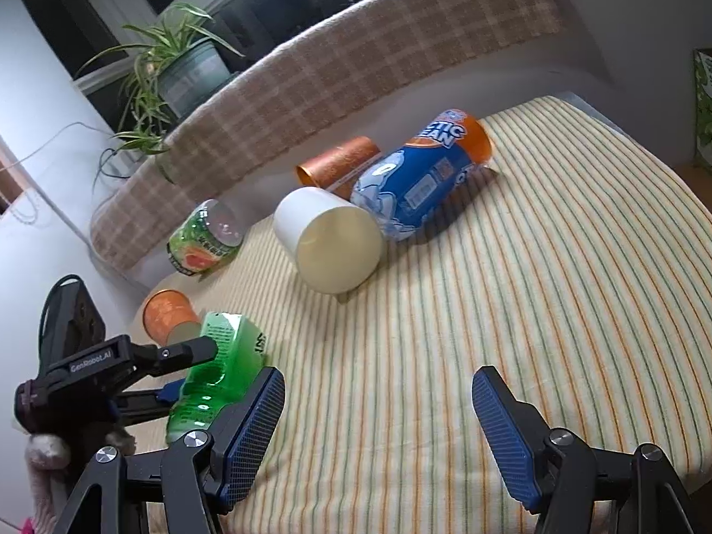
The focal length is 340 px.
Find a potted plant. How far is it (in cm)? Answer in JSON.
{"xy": [178, 68], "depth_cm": 41.1}
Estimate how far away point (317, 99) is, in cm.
38.5
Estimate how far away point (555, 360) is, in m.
0.162
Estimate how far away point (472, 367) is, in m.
0.186
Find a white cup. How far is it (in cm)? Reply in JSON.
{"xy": [332, 240], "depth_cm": 24.6}
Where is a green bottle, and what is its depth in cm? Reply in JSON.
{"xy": [217, 382], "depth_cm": 20.7}
